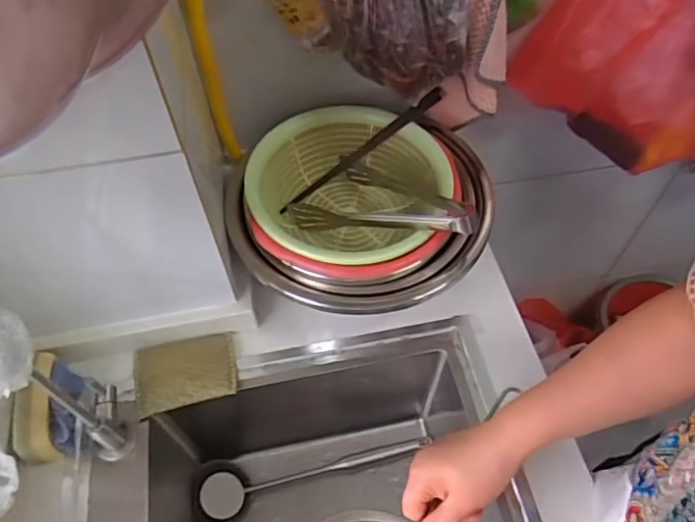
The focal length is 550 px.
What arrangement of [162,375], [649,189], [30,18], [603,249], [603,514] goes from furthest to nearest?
[603,249]
[649,189]
[162,375]
[603,514]
[30,18]

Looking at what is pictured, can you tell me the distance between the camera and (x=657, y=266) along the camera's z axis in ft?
4.431

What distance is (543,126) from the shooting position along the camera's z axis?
87.3 cm

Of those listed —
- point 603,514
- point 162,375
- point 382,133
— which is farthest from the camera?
point 382,133

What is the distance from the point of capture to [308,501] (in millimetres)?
767

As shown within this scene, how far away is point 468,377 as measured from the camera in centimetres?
64.5

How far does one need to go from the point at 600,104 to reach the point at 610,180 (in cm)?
35.9

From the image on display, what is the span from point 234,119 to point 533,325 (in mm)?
927

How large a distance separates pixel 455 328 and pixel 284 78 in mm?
407

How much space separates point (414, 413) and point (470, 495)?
368mm

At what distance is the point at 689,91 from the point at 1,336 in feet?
2.700

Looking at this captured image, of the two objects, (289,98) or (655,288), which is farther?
(655,288)

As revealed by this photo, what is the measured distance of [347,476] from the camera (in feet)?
2.558

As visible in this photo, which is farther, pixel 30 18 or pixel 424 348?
pixel 424 348

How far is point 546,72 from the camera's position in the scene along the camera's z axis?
710mm

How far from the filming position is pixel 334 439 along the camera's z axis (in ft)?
2.632

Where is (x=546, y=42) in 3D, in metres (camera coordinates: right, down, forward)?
(0.244, -0.268, 0.672)

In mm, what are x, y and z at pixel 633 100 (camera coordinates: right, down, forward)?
(382, -214, 732)

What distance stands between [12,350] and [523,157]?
80.6 centimetres

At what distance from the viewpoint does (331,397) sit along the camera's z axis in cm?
86.1

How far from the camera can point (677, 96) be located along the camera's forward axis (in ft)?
2.387

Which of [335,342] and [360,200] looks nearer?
[335,342]

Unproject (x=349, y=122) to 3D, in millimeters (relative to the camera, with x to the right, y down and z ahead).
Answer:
(3, -183, 724)
